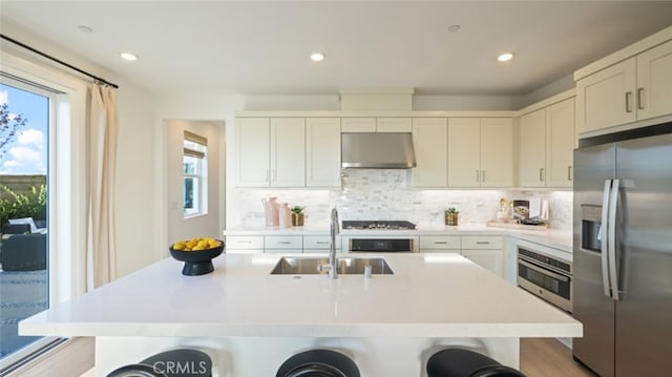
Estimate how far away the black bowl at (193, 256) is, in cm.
168.6
